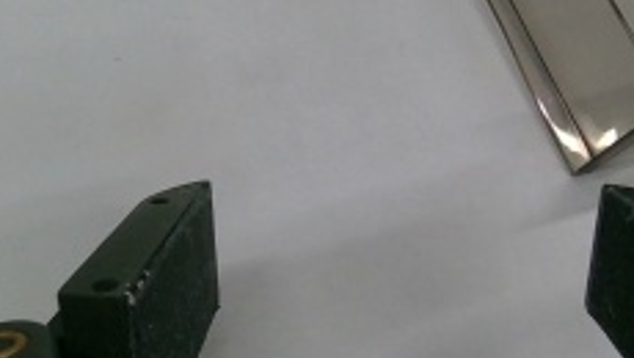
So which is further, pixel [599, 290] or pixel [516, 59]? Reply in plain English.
The farther one is pixel [516, 59].

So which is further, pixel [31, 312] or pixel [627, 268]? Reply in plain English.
The farther one is pixel [31, 312].

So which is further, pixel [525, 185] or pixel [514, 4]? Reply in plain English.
The farther one is pixel [514, 4].

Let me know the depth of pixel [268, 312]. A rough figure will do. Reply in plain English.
12 centimetres.

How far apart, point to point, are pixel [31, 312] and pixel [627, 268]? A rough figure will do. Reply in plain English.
Best guess: 11 centimetres.

